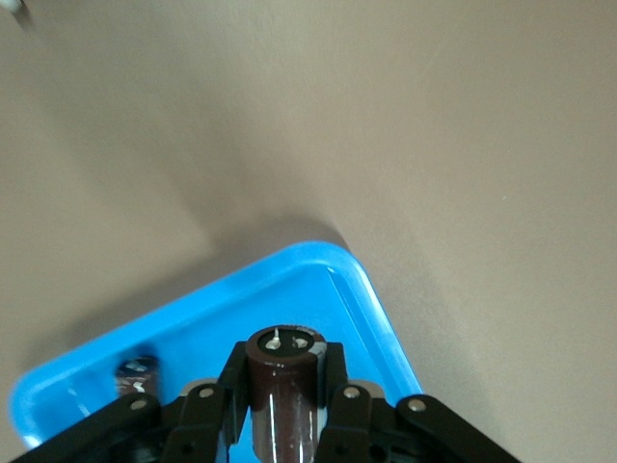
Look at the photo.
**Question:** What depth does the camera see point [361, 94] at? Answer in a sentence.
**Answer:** The estimated depth of point [361, 94] from the camera is 23.9 cm.

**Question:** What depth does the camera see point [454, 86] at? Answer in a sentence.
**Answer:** The estimated depth of point [454, 86] from the camera is 23.8 cm.

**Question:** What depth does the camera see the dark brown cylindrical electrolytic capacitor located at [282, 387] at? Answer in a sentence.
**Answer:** The estimated depth of the dark brown cylindrical electrolytic capacitor located at [282, 387] from the camera is 12.9 cm.

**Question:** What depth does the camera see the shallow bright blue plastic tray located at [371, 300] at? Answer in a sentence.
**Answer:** The estimated depth of the shallow bright blue plastic tray located at [371, 300] from the camera is 23.2 cm.

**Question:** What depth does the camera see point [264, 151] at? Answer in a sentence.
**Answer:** The estimated depth of point [264, 151] from the camera is 24.6 cm.

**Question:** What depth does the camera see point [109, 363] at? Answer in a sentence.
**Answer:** The estimated depth of point [109, 363] from the camera is 27.3 cm.

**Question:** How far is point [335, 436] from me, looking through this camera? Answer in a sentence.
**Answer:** The distance between the lens and point [335, 436] is 9.0 cm.

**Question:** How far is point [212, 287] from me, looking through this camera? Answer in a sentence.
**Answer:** The scene depth at point [212, 287] is 23.0 cm.

